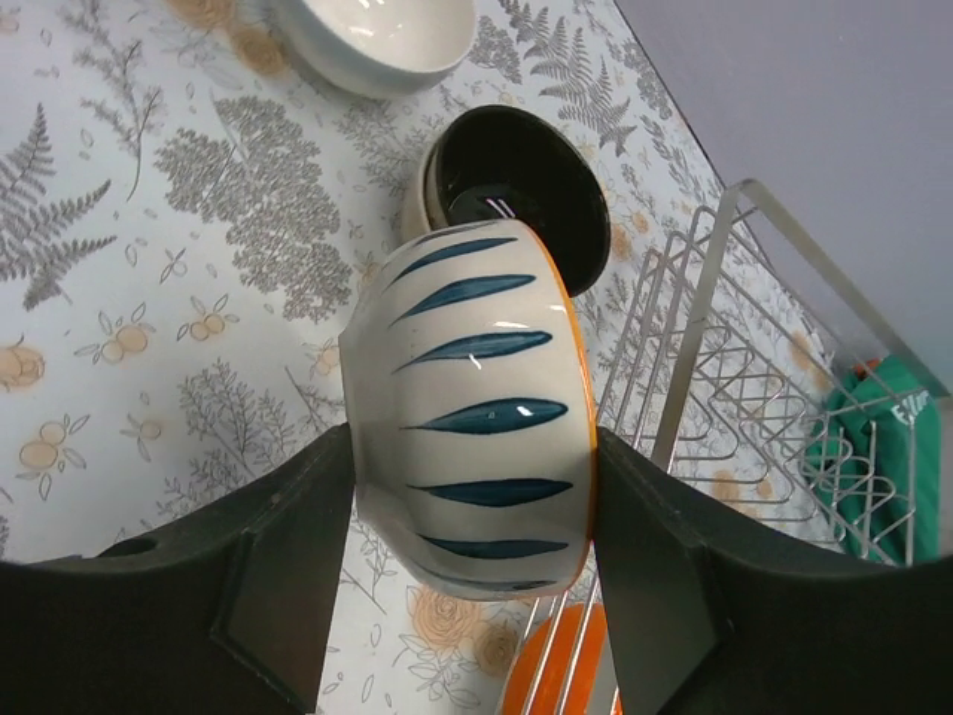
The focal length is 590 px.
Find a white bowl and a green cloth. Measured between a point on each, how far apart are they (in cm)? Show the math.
White bowl: at (352, 51), depth ≈ 29.0 cm
Green cloth: at (891, 417), depth ≈ 51.4 cm
Offset in the image plane ≈ 47.6 cm
Depth offset = 51.4 − 29.0 = 22.4 cm
Distance = √(offset in the image plane² + depth offset²) = √(47.6² + 22.4²) = 52.6 cm
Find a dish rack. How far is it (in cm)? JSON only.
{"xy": [733, 446], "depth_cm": 49.2}
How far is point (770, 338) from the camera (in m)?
0.557
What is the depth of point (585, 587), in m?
0.375
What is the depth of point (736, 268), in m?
0.551
